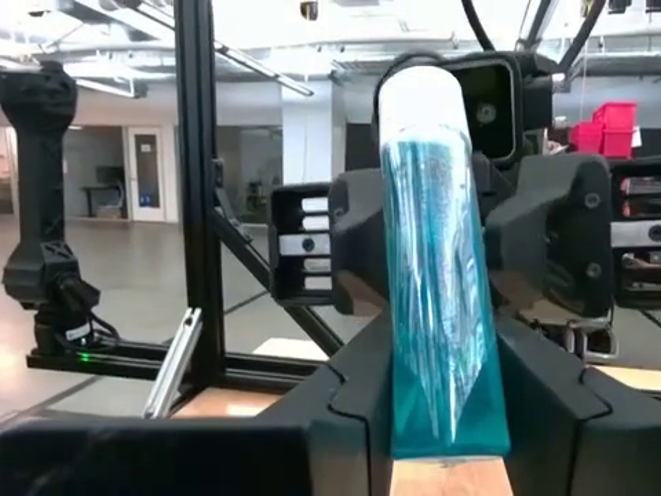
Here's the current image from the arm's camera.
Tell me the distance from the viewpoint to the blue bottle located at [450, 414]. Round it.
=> The depth is 3 inches.
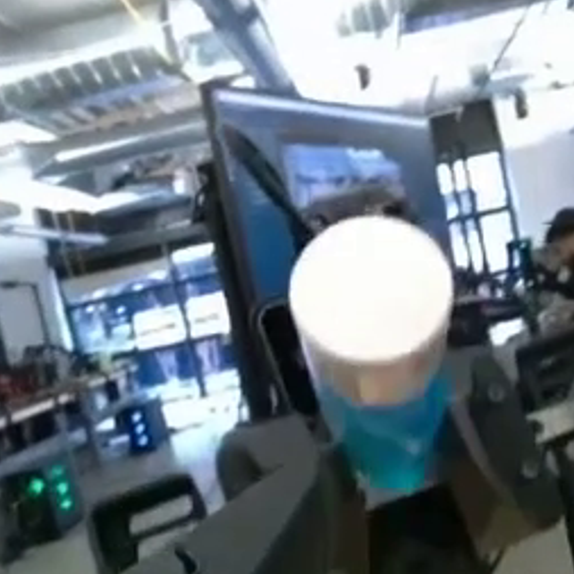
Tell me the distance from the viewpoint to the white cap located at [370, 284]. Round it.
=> The depth is 4 inches.
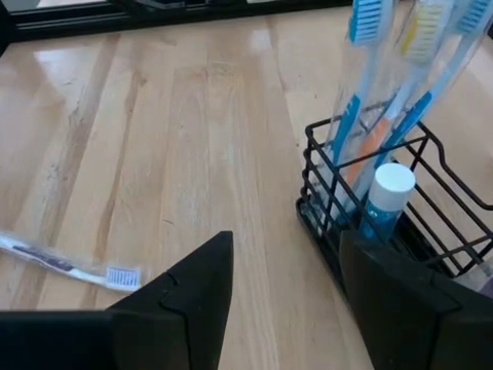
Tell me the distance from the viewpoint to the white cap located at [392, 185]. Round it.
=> The depth is 7 inches.
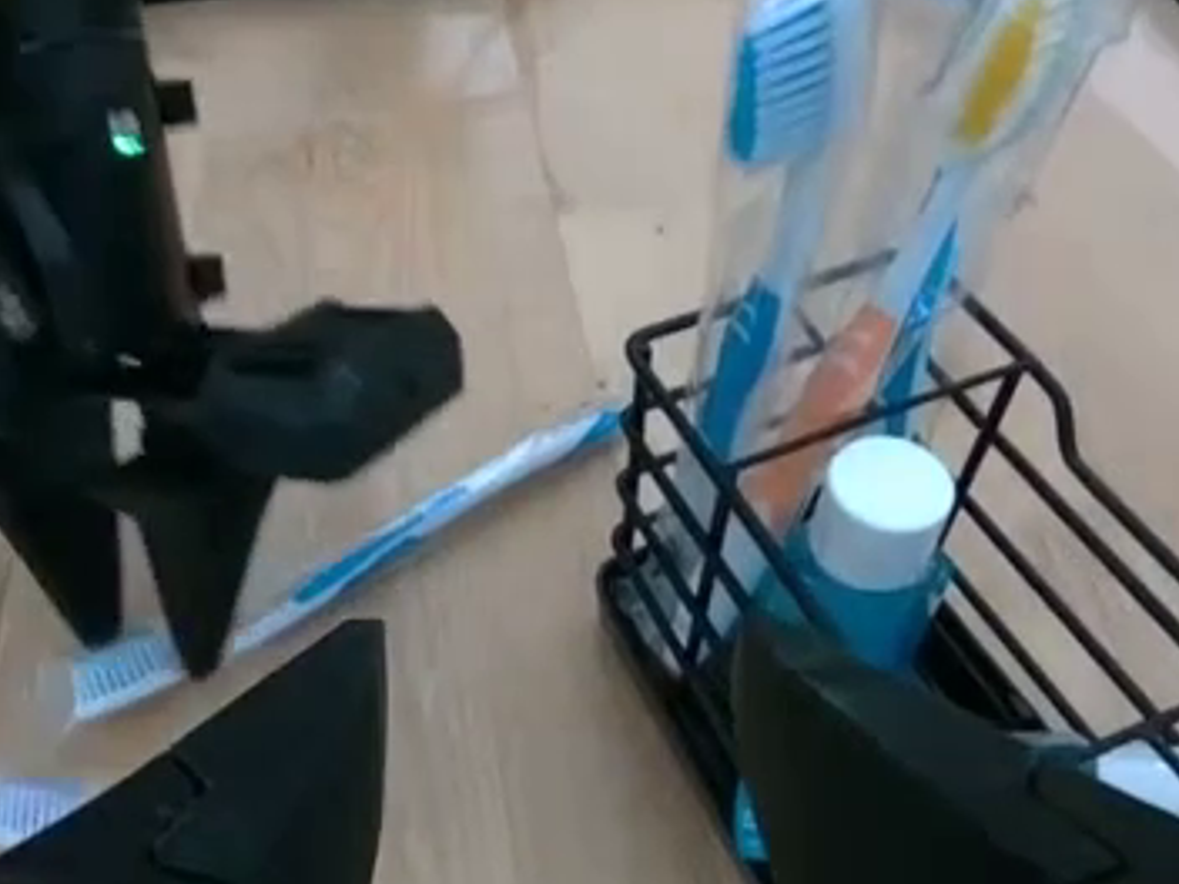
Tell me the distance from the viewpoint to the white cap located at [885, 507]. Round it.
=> The depth is 8 inches.
